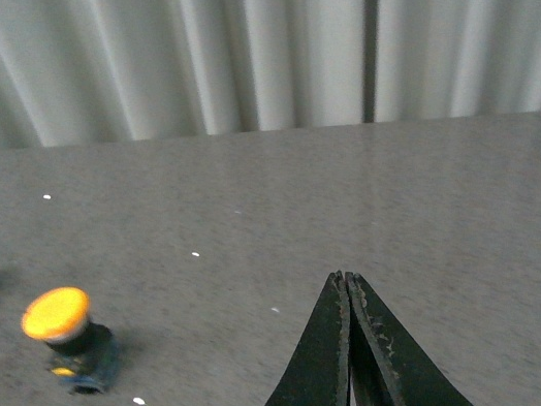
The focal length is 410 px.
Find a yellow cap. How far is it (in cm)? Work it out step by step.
Location: (59, 312)
Endpoints: (24, 314), (87, 314)
Apparent size = 87 − 24 = 63 px
Physical size ≈ 4.2 cm
Depth = focal length × physical size / apparent size = 410 × 4.2 / 63 = 27.3 cm
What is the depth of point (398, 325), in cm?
7.8
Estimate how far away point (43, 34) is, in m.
0.558
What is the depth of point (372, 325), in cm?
7.7
